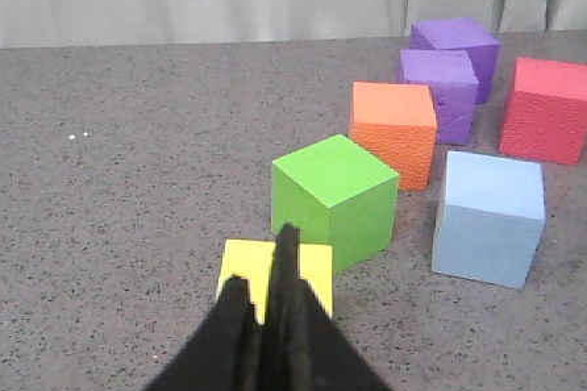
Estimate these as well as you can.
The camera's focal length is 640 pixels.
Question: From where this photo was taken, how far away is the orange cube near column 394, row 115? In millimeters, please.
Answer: 476 millimeters

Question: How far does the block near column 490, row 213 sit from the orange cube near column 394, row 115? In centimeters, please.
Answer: 11.7 centimeters

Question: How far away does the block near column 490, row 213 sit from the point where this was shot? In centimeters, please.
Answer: 39.1 centimeters

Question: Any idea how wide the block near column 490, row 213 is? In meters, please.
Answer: 0.061 meters

